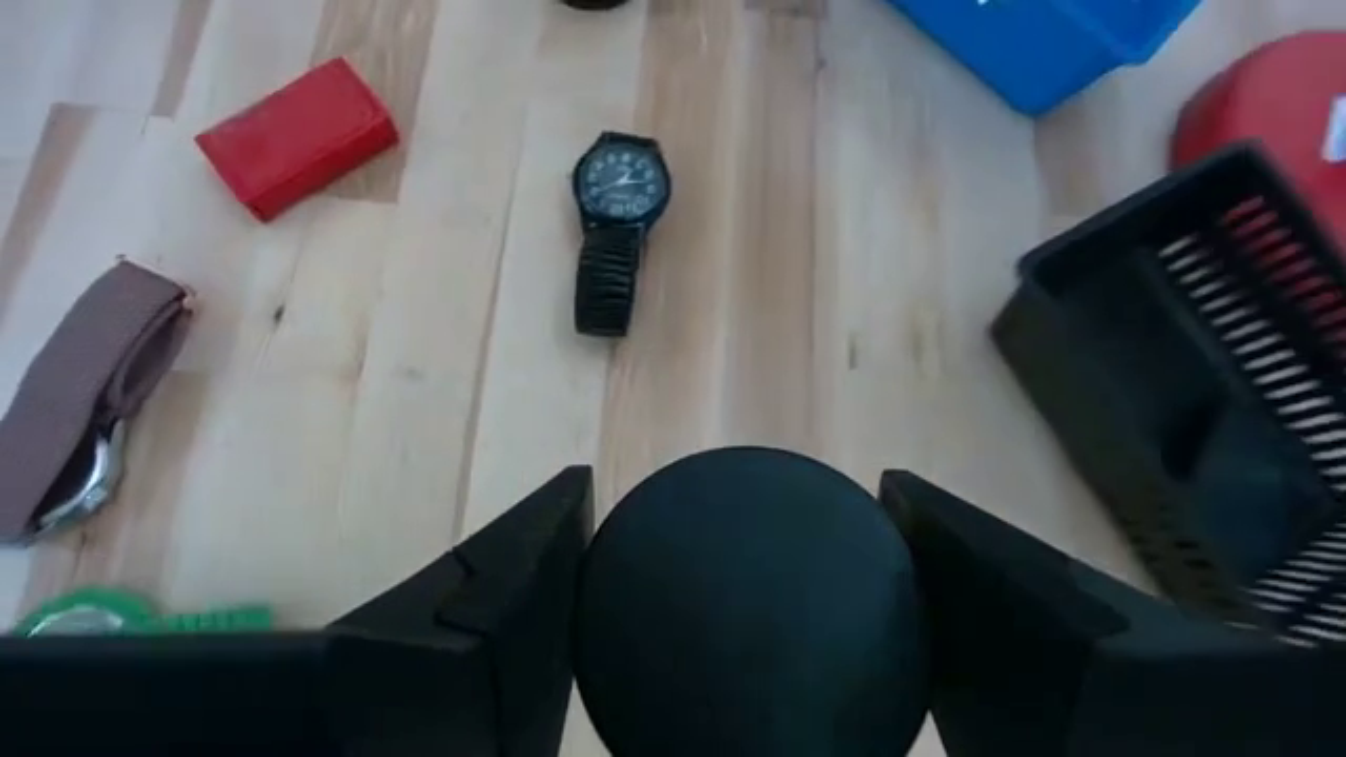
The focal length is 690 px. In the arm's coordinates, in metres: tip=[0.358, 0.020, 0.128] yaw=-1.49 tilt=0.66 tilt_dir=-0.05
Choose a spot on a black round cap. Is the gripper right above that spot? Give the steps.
Black round cap: pixel (749, 600)
Going straight down, the gripper lands at: (740, 498)
Gap right in the image ≈ -0.004 m
Gap up in the image ≈ -0.015 m
Image right, in the arm's axes = (cos(yaw), sin(yaw)) = (cos(-1.49), sin(-1.49)) = (0.081, -0.997)
Image up, in the arm's axes = (-sin(yaw), cos(yaw)) = (0.997, 0.081)
Move = gap right × image right + gap up × image up = -0.004 × (0.081, -0.997) + (-0.015) × (0.997, 0.081) = (-0.015, 0.003) m
Goal = tip + move = (0.358, 0.020) + (-0.015, 0.003) = (0.343, 0.023) m
Distance to move = √((-0.015)² + 0.003²) = 0.015 m
Lined up (within 0.02 m)? 0.015 < 0.02, so yes
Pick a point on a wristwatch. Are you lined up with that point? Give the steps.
Wristwatch: pixel (615, 228)
Going straight down, the gripper lands at: (740, 498)
Gap right in the image ≈ -0.020 m
Gap up in the image ≈ 0.112 m
Image right, in the arm's axes = (cos(yaw), sin(yaw)) = (cos(-1.49), sin(-1.49)) = (0.081, -0.997)
Image up, in the arm's axes = (-sin(yaw), cos(yaw)) = (0.997, 0.081)
Move = gap right × image right + gap up × image up = -0.020 × (0.081, -0.997) + 0.112 × (0.997, 0.081) = (0.110, 0.029) m
Goal = tip + move = (0.358, 0.020) + (0.110, 0.029) = (0.468, 0.049) m
Distance to move = √(0.110² + 0.029²) = 0.114 m
Lined up (within 0.02 m)? 0.114 ≥ 0.02, so no
